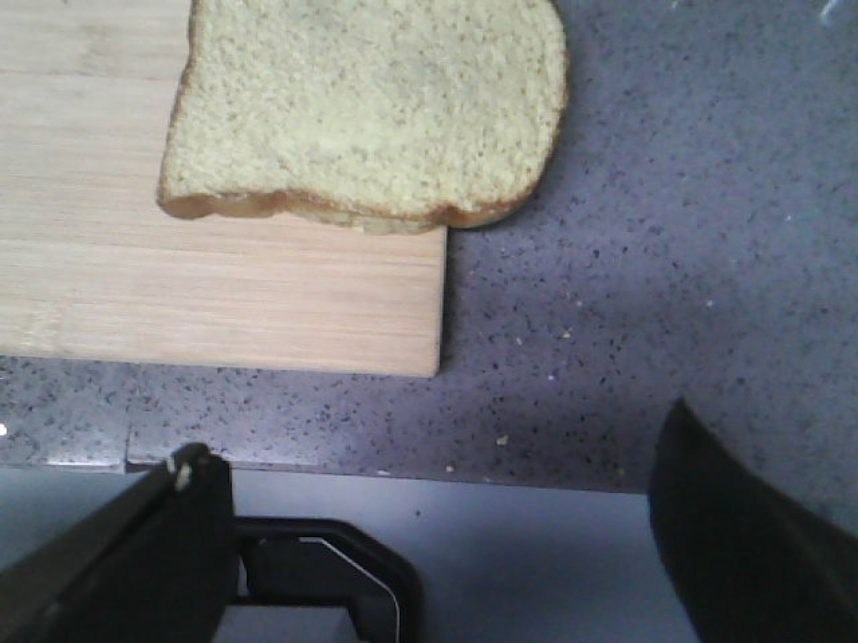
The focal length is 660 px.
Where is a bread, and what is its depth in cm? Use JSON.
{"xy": [363, 109], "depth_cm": 24.2}
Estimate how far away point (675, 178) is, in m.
0.272
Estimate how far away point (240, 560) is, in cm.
24.0
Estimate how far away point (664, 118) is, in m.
0.277
